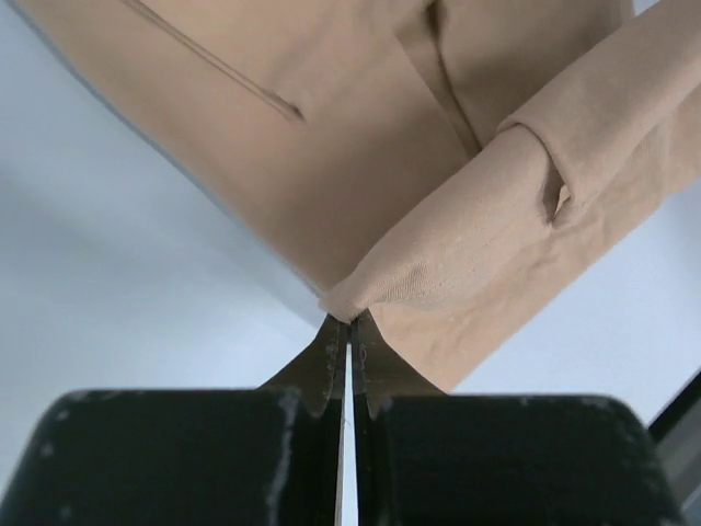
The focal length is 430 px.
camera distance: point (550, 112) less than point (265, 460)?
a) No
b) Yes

a

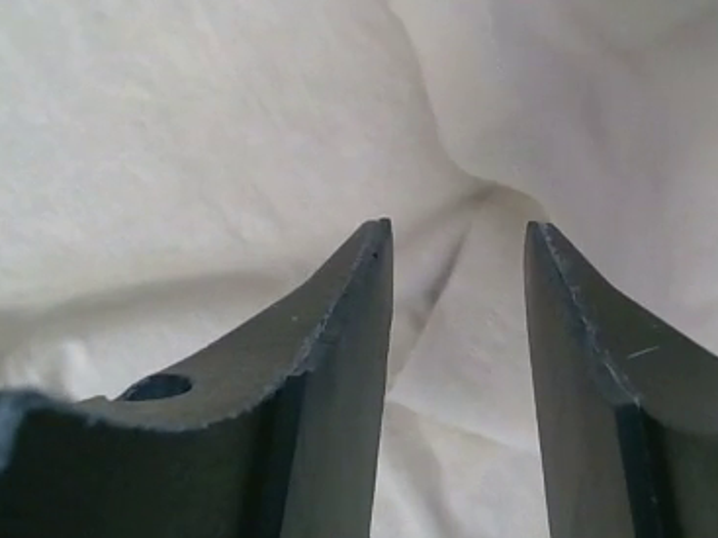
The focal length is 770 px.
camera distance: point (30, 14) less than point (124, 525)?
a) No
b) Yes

a

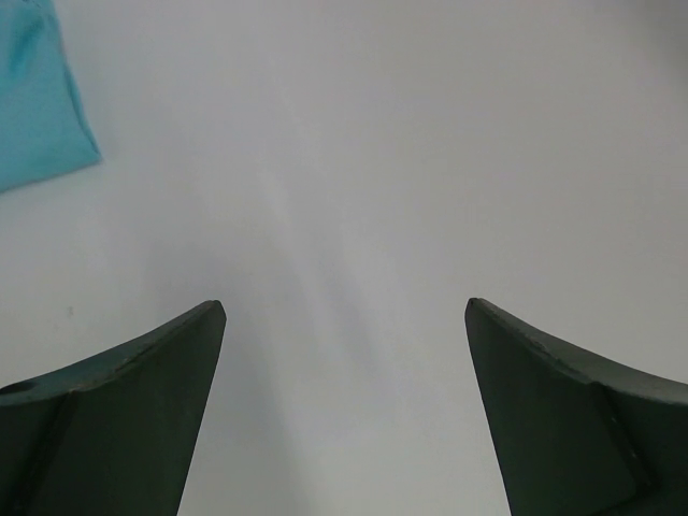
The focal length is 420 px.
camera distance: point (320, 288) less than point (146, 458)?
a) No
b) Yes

a

